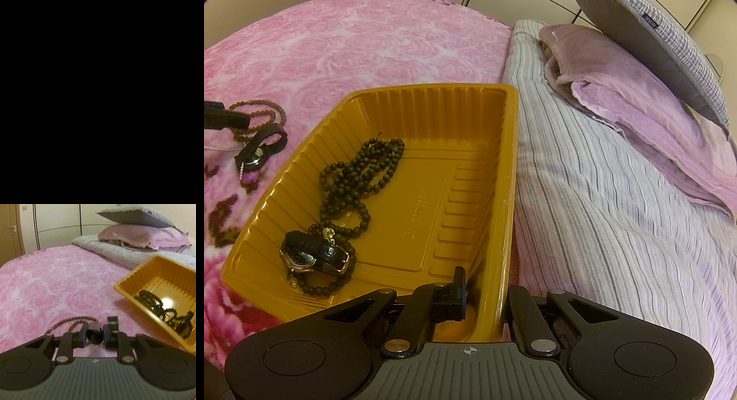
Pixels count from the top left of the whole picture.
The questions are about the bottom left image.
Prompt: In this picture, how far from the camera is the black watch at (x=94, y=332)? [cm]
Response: 12.9 centimeters

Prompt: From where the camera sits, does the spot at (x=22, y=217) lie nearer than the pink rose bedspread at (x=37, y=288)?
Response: nope

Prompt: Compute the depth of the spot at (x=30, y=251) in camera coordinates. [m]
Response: 1.657 meters

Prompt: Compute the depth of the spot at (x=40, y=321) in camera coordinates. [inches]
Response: 10.3 inches

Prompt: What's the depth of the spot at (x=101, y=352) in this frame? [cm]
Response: 19.5 centimeters

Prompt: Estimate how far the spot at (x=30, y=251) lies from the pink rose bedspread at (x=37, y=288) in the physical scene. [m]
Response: 1.840 meters

